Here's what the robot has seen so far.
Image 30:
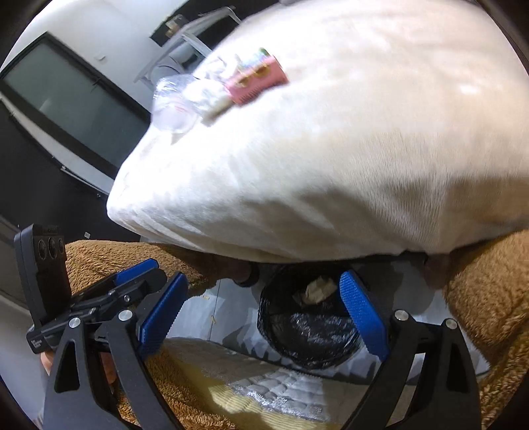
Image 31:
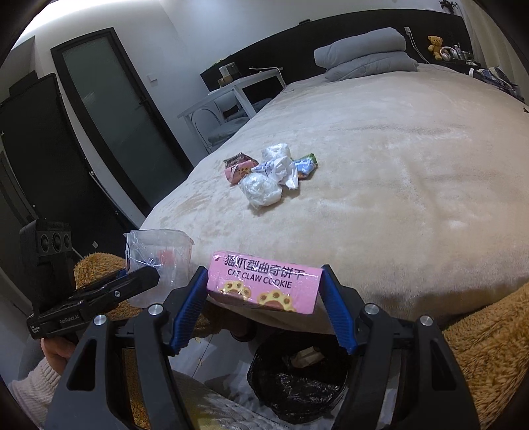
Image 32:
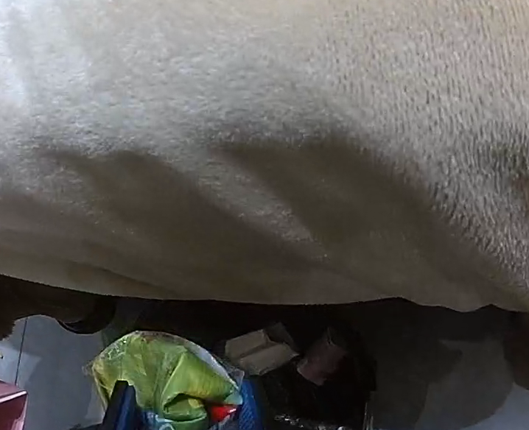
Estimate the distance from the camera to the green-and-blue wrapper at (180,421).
About 10.1 centimeters
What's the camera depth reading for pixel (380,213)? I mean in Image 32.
About 11.2 centimeters
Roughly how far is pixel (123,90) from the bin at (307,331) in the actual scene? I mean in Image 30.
About 205.7 centimeters
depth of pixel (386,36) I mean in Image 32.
About 8.4 centimeters
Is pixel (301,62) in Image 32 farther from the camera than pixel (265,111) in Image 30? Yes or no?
No
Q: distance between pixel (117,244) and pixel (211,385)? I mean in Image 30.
About 30.9 centimeters
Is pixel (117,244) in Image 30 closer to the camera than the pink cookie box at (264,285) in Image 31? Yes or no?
No
